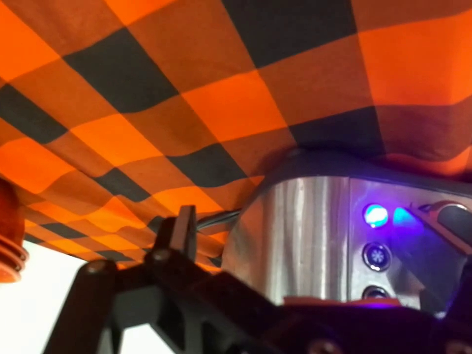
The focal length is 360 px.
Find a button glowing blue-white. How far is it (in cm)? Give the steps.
Location: (376, 216)
Endpoints: (364, 218), (388, 213)
Apparent span = √((388 − 364)² + (218 − 213)²) = 25 px
Physical span ≈ 1.1 cm
Depth = focal length × physical span ÷ apparent span = 360 × 1.1 ÷ 25 = 15.8 cm
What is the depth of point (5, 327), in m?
0.716
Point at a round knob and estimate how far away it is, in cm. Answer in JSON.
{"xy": [459, 223], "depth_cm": 15.7}
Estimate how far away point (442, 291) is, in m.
0.130
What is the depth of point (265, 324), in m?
0.081
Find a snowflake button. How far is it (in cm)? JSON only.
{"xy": [376, 256], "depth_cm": 15.6}
